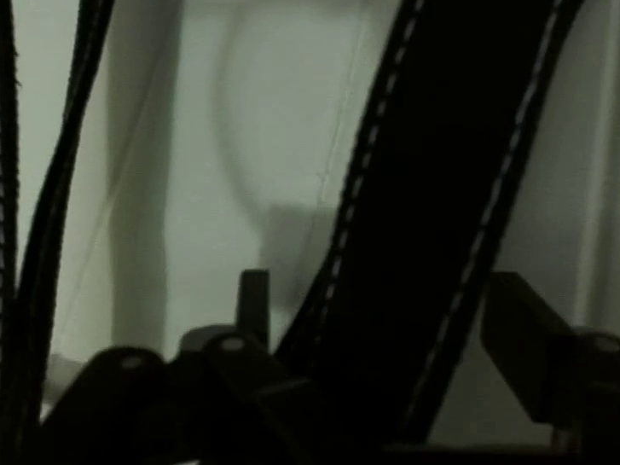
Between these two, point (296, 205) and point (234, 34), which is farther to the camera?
point (234, 34)

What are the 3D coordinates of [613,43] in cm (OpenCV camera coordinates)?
(9.6, -6.0, 20.8)

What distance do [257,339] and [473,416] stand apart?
89mm

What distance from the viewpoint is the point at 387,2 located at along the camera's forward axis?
0.771 feet

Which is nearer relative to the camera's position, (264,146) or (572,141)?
(572,141)

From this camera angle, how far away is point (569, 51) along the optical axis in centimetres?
21.2

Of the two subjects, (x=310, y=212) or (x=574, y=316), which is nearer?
(x=574, y=316)

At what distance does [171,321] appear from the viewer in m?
0.216

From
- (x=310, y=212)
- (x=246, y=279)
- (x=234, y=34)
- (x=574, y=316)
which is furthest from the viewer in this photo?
(x=234, y=34)

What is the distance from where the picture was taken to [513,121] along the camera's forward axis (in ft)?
0.446

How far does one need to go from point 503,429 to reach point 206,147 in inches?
5.46

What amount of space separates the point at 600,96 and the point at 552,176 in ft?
0.097

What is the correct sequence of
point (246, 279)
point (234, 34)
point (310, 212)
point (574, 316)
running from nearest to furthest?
1. point (246, 279)
2. point (574, 316)
3. point (310, 212)
4. point (234, 34)

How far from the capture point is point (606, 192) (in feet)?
0.637

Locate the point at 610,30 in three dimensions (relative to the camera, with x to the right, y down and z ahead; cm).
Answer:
(9.6, -6.5, 21.0)

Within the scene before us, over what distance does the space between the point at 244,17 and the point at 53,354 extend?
0.149 meters

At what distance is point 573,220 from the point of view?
19.4 centimetres

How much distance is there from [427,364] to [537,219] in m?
0.077

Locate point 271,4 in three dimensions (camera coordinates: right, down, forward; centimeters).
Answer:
(-1.5, -8.9, 24.6)

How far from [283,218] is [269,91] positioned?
0.051 metres

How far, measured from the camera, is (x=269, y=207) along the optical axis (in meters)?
0.220

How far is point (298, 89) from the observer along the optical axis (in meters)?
0.231

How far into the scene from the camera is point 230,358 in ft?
0.384
